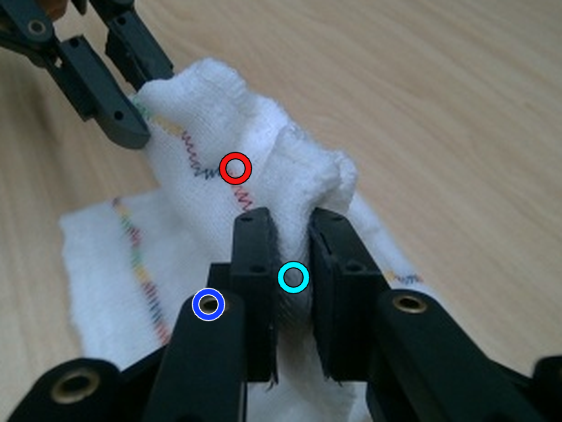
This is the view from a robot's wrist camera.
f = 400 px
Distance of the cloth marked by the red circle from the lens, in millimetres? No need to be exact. 110
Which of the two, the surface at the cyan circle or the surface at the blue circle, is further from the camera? surface at the cyan circle
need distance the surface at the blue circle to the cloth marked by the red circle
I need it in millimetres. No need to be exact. 51
